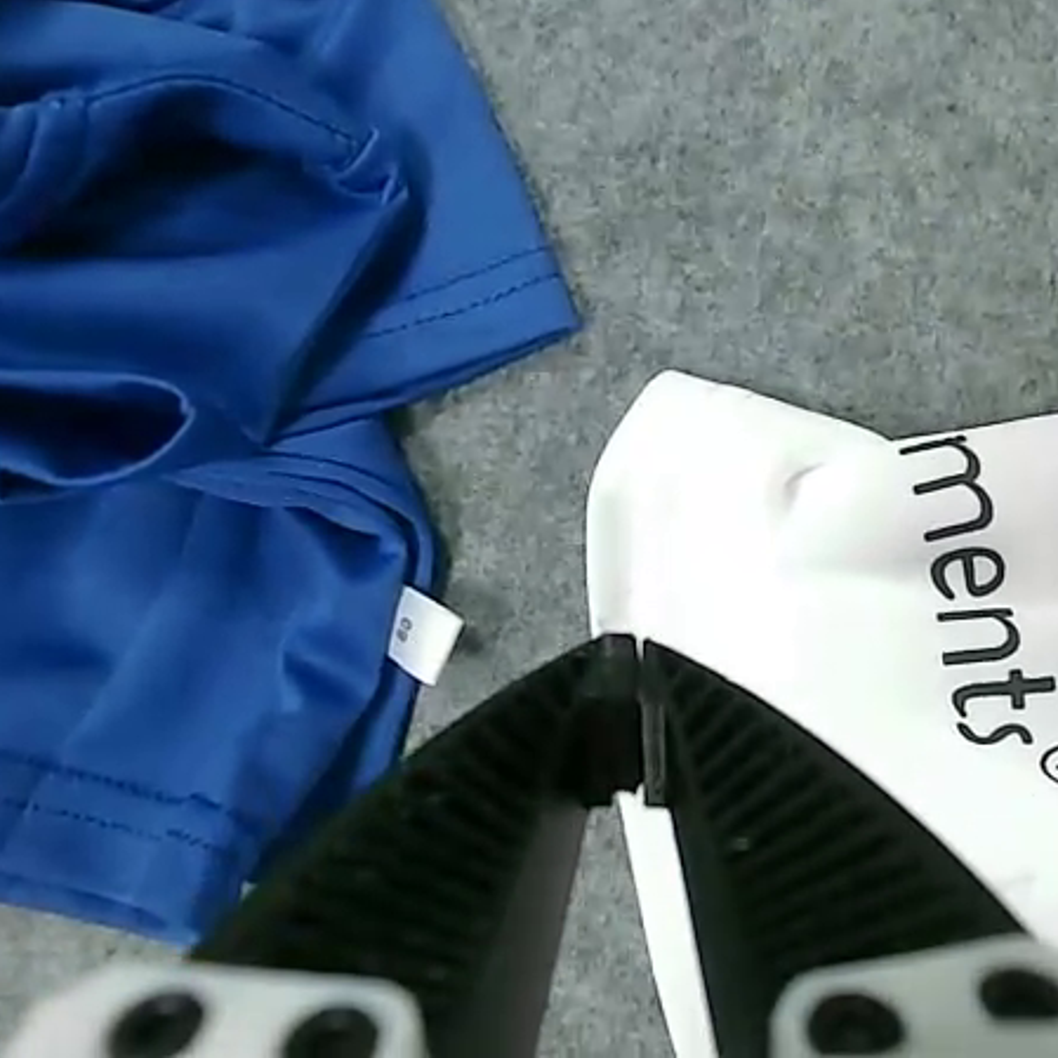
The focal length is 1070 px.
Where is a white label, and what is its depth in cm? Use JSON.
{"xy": [425, 627], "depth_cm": 19.9}
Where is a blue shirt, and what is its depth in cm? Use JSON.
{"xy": [241, 222], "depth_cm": 19.4}
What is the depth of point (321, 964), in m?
0.080
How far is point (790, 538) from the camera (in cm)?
18.8
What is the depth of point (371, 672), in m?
0.201
